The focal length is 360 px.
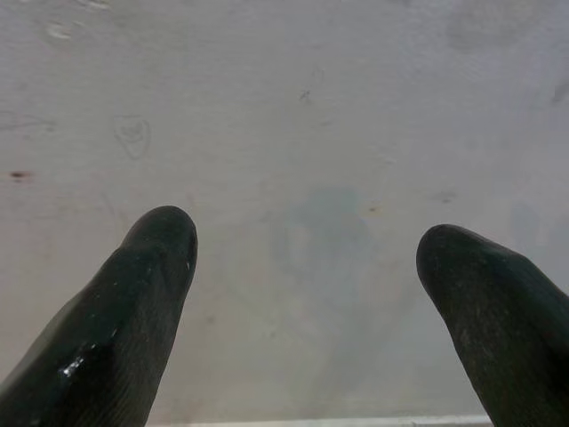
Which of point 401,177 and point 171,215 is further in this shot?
point 401,177

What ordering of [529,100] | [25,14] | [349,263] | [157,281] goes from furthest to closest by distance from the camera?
[349,263] → [529,100] → [25,14] → [157,281]

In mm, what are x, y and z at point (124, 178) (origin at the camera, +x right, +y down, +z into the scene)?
(-158, -34, 342)

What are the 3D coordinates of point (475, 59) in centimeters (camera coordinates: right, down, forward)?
(16.1, -13.5, 31.2)

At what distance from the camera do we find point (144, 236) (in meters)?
0.083

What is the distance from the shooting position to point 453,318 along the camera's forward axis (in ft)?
0.277

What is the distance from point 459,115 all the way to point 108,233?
37.5 cm

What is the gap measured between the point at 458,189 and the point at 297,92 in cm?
22.0

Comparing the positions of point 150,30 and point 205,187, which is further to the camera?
point 205,187

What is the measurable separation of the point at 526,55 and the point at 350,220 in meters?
0.224

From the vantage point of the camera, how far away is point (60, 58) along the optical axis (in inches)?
10.57

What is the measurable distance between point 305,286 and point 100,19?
1.164ft

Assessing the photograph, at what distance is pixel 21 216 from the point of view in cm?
35.4

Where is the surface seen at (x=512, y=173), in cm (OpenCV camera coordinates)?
(24.8, -4.6, 40.1)

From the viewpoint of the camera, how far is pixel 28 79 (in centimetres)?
27.5

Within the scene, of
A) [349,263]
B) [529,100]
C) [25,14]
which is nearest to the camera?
[25,14]

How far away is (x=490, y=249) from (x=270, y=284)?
395 millimetres

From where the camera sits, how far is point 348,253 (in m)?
0.446

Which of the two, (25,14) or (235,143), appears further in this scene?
(235,143)

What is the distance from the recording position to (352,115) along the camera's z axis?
1.083ft

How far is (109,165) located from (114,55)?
101 mm

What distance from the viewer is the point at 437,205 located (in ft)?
1.369

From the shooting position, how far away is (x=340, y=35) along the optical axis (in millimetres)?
284
